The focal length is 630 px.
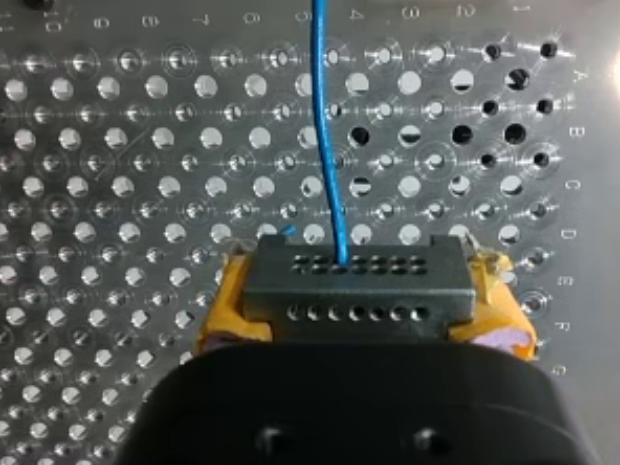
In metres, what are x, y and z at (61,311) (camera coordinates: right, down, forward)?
(-0.113, 0.036, 0.295)

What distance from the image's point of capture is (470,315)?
114 mm

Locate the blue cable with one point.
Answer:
(323,116)

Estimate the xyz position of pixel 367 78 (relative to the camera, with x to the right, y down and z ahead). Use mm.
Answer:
(22, -59, 242)

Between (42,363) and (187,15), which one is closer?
(187,15)

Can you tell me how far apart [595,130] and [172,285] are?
18.7 cm

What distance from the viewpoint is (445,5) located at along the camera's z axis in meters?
0.229

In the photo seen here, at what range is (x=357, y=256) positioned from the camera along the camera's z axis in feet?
0.411

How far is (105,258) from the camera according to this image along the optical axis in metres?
0.284

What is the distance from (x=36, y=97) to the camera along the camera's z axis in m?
0.268

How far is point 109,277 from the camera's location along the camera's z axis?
28.6 cm

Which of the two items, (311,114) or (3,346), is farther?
(3,346)

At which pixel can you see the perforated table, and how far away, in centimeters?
[72, 191], 27.7 centimeters

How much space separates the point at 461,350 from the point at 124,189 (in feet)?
0.702

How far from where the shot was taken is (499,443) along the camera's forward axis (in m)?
0.072

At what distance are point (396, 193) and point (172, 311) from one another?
0.114 metres

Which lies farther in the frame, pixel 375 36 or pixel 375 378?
pixel 375 36

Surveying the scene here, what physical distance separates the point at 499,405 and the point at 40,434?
0.976ft

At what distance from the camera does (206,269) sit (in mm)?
277

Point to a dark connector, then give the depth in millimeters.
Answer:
(355, 281), 117 millimeters
